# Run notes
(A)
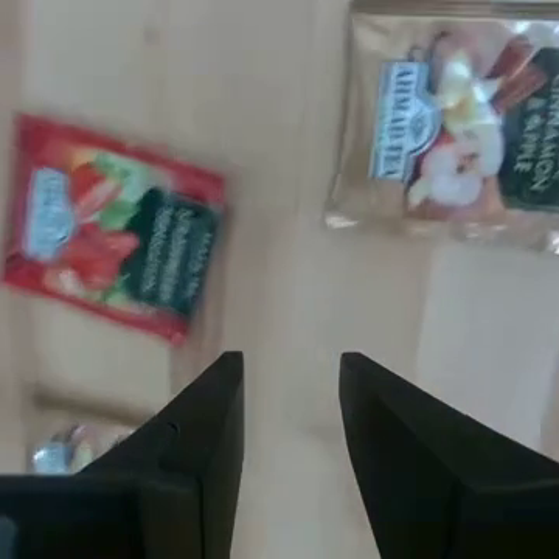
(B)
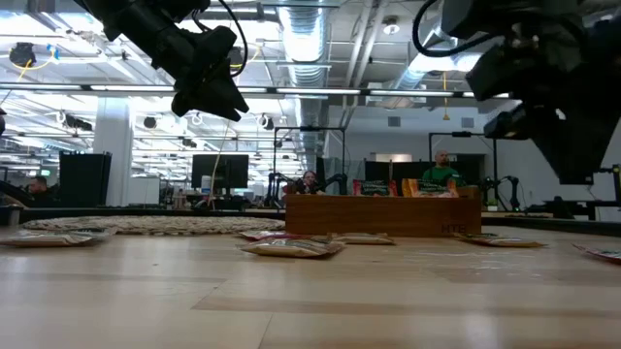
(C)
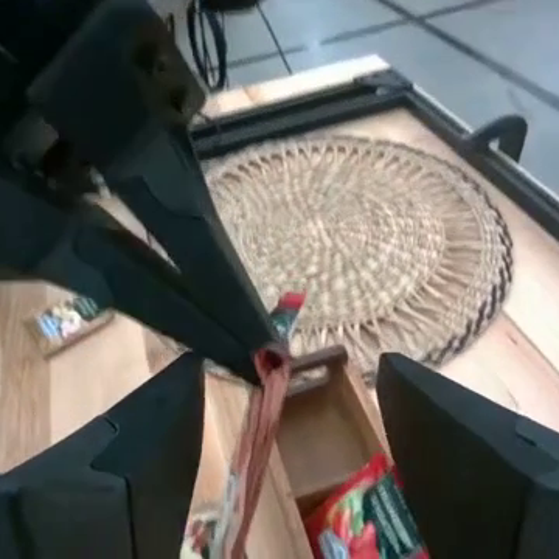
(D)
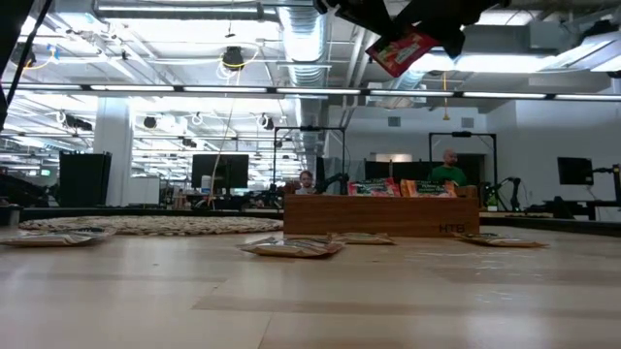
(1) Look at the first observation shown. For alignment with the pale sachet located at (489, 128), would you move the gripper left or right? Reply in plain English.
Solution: Relative to my fingers, the pale sachet located at (489, 128) is on my right.
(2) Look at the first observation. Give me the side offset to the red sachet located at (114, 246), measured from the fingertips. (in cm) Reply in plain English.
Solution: Centering the tool tip on the red sachet located at (114, 246) calls for a sideways translation of 5.6cm to the left.
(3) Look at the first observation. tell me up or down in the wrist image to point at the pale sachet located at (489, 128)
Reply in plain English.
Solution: Going by the hand-eye camera, the hand must shift toward the pale sachet located at (489, 128) up.
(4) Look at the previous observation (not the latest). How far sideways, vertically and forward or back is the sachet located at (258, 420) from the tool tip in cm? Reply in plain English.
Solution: The displacement from the fingertips to the sachet located at (258, 420) in the end-effector frame is 0.7cm to the left, 1.3cm down and 0.0cm forward.
